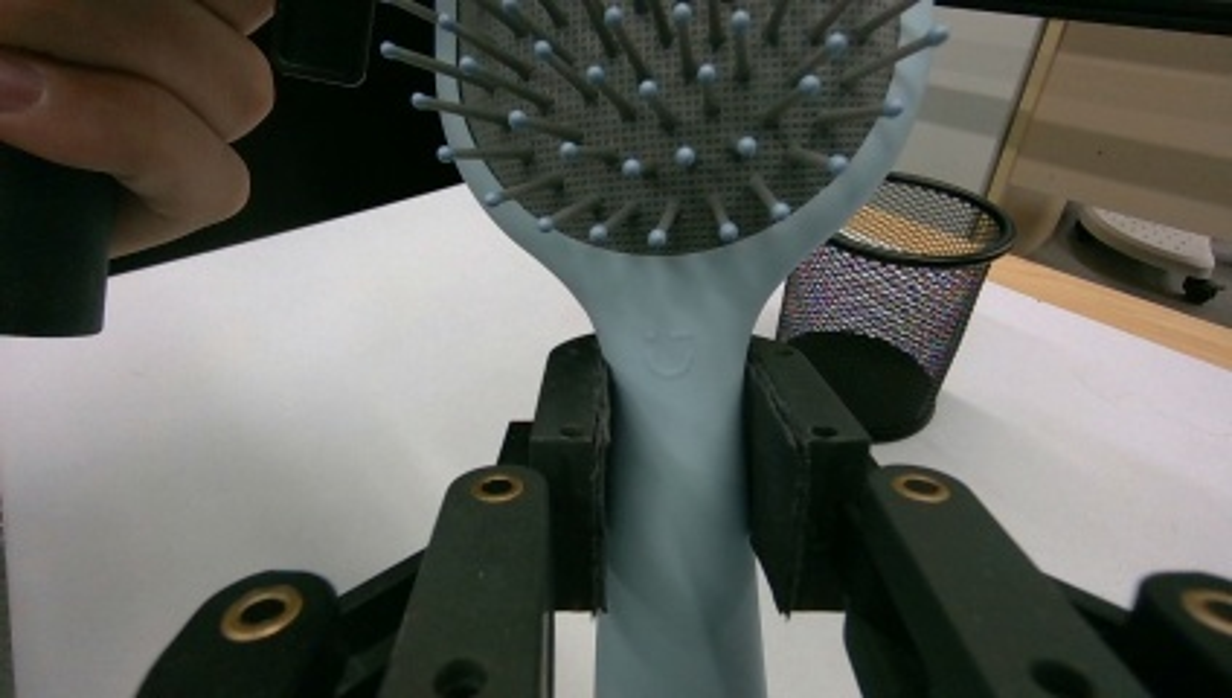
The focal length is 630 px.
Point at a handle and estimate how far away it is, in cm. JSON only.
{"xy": [56, 199], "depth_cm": 10.6}
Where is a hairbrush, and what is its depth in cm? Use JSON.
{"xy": [678, 138], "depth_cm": 8.4}
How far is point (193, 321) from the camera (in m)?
0.373
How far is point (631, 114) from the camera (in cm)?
8.4
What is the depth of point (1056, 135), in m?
1.228
